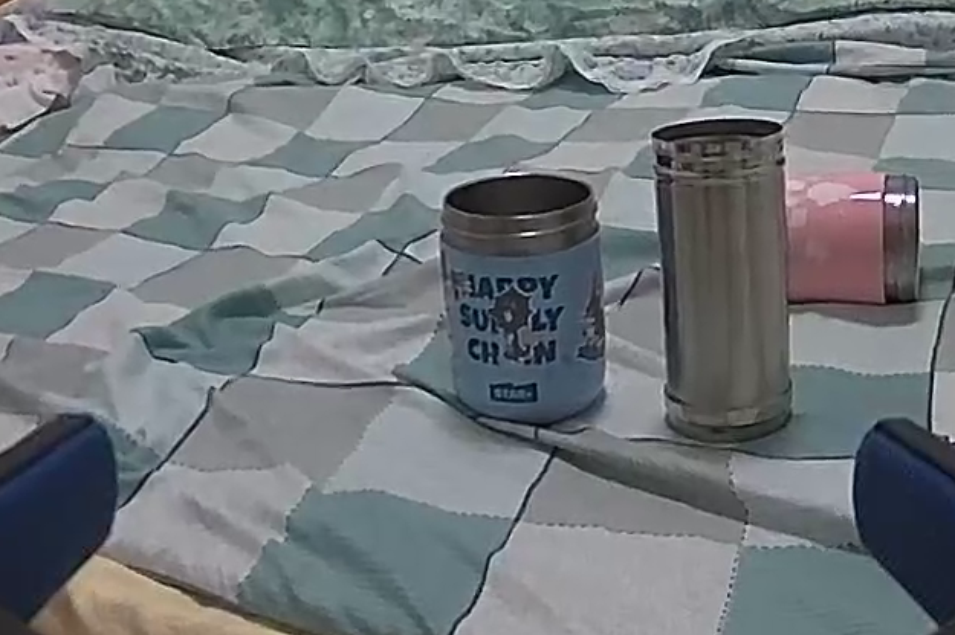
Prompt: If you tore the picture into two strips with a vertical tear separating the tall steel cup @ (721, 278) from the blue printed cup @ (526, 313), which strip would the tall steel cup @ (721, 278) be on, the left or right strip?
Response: right

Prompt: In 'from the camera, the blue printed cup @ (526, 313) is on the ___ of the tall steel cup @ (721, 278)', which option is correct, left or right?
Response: left

